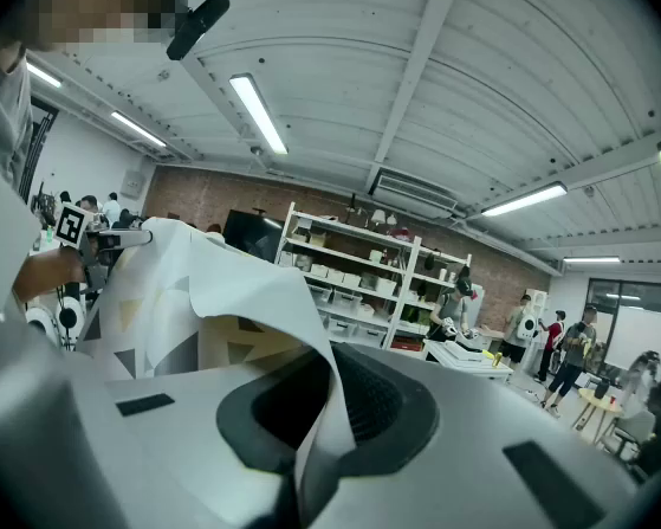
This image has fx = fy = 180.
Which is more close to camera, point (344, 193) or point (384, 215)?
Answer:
point (384, 215)
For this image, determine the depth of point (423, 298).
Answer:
8.9ft
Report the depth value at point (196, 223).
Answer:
11.1ft
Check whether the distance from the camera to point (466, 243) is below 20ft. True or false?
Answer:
true
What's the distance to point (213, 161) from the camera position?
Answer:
10.7ft
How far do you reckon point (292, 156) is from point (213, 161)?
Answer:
6.7ft
